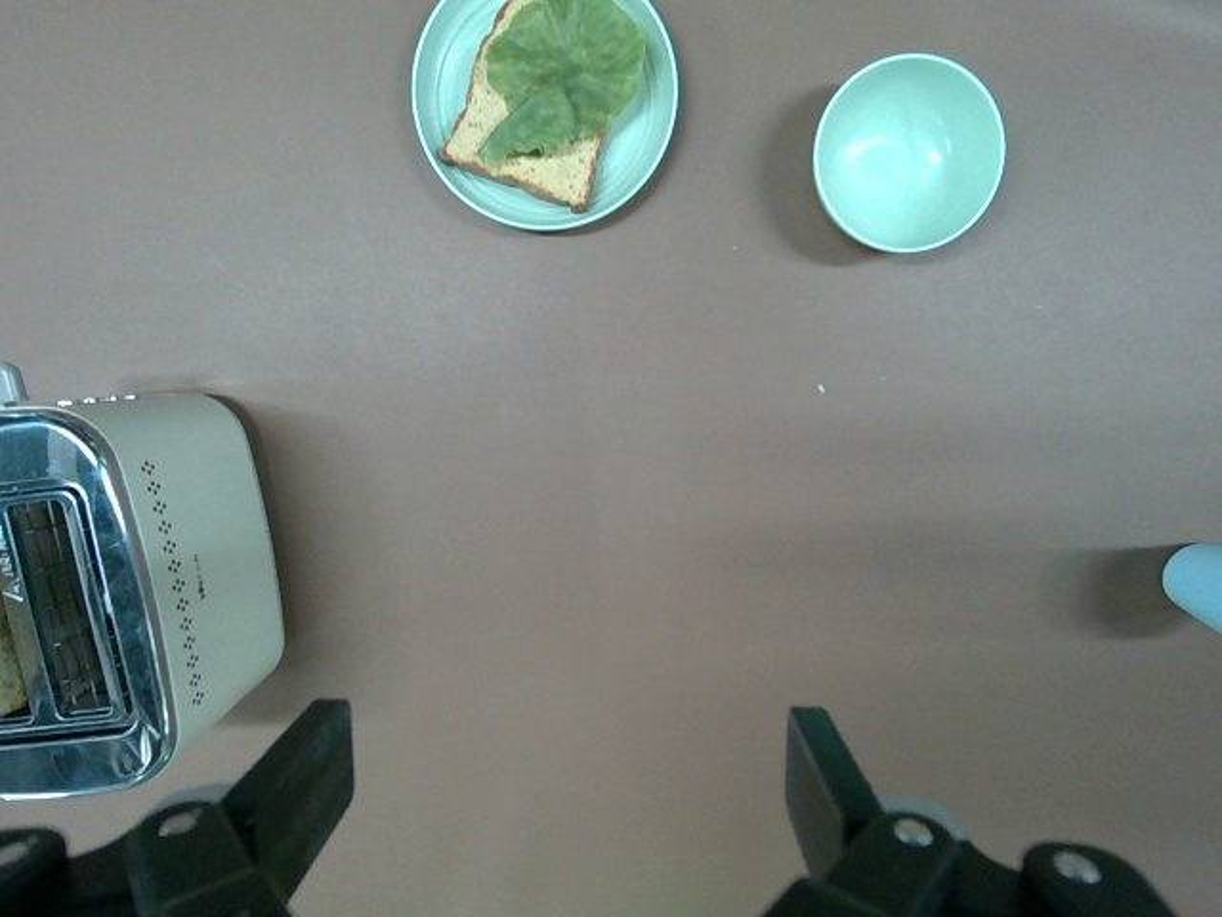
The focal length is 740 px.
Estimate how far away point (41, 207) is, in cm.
58.9
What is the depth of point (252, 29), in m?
0.565
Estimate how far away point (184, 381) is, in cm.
60.8
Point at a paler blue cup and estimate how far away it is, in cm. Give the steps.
Position in the image: (1194, 568)
Opposite edges: (1192, 545), (1192, 614)
Size in pixels = 614 - 545 = 69 px
Actual size ≈ 5.6 cm
Depth = focal length · actual size / size in pixels = 740 · 5.6 / 69 = 60.1 cm
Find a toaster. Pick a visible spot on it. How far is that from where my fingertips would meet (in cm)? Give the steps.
Where the fingertips would meet: pixel (570, 746), depth ≈ 16.4 cm
Toaster: pixel (142, 621), depth ≈ 45.6 cm
Forward = object depth - fingertip depth = 45.6 - 16.4 = 29.2 cm
Right of the fingertips ≈ -28.5 cm
Down from the fingertips ≈ 3.4 cm
Total distance = √(forward² + right² + down²) = √(29.2² + (-28.5)² + 3.4²) = 40.9 cm
